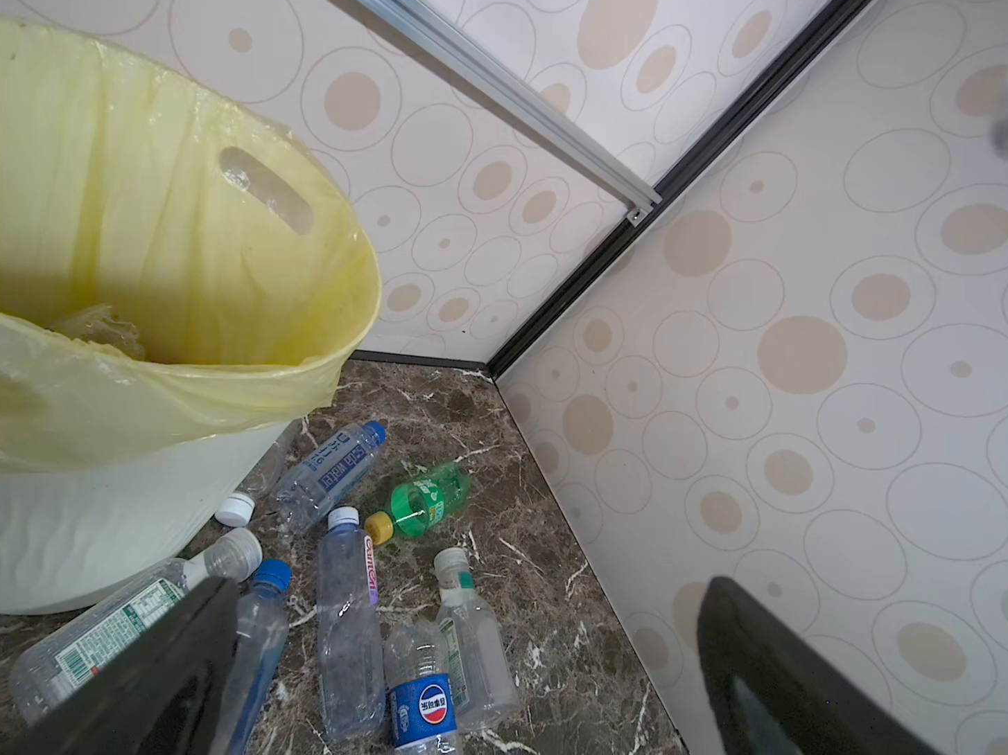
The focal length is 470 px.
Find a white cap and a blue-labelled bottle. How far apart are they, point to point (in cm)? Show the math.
White cap: at (244, 510), depth ≈ 44.6 cm
Blue-labelled bottle: at (322, 479), depth ≈ 48.7 cm
Gap in the image plane ≈ 6.5 cm
Depth gap = 48.7 - 44.6 = 4.1 cm
Distance = √(gap in the image plane² + depth gap²) = √(6.5² + 4.1²) = 7.7 cm
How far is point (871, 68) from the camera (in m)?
0.637
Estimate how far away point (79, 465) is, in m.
0.203
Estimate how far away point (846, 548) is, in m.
0.608
